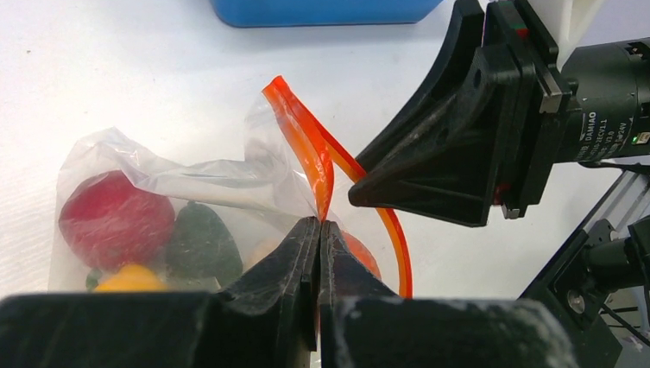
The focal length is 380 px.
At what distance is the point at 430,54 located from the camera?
0.573 m

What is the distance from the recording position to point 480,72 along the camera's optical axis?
0.154 m

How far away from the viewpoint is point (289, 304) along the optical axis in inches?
2.78

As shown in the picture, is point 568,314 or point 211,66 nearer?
point 211,66

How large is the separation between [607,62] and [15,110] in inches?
16.52

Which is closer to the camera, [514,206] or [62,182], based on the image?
[514,206]

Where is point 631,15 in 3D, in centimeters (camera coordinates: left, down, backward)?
(-51.0, -27.9, -60.6)

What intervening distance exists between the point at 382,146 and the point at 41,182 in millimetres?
278

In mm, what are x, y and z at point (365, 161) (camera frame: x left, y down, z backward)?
(-25, -14, -231)

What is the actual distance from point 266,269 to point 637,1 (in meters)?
0.791

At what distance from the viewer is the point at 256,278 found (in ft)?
0.289

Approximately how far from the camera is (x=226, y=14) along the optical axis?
0.426 metres

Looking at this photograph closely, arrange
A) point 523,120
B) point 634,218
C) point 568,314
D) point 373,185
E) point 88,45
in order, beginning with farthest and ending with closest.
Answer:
point 634,218 → point 568,314 → point 88,45 → point 373,185 → point 523,120

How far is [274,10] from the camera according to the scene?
0.436m

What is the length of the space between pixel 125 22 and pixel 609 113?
432mm

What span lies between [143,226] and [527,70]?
255 mm

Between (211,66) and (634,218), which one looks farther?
(634,218)

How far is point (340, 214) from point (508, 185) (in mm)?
225

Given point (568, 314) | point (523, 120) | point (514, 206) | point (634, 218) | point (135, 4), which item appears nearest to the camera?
point (523, 120)

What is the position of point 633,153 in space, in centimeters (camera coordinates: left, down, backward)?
(-14.5, -1.4, -17.2)

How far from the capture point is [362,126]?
0.462 meters

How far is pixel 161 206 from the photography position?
10.96 inches

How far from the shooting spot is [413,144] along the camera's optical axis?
198mm
